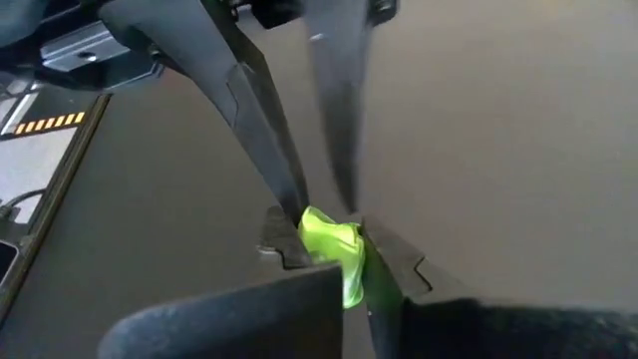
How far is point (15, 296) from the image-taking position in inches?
11.47

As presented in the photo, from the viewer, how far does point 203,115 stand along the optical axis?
0.39m

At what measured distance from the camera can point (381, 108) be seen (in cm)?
34.9

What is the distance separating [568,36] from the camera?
1.191 feet

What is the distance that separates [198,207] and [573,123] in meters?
0.36

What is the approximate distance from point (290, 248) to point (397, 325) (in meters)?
0.03

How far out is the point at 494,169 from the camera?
28.2cm

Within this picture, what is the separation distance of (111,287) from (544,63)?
1.586 ft

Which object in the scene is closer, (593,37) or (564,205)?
(564,205)

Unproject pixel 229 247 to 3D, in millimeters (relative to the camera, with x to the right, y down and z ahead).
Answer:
(-77, 59, 282)

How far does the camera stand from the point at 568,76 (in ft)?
1.08

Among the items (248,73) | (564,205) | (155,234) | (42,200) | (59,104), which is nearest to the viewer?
(248,73)

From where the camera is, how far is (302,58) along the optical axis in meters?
0.42

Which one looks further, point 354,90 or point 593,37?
point 593,37

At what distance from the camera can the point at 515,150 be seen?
0.29 meters

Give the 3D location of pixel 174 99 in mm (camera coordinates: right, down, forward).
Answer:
(-187, -106, 423)

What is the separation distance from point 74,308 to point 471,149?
377 millimetres

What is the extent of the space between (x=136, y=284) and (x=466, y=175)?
0.30 metres

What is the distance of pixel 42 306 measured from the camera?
0.28 meters

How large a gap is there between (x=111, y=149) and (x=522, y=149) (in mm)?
444

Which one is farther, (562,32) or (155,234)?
(562,32)

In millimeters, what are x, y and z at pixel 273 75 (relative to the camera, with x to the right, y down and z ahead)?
(-57, -134, 415)

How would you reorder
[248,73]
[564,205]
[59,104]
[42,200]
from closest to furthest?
1. [248,73]
2. [564,205]
3. [42,200]
4. [59,104]
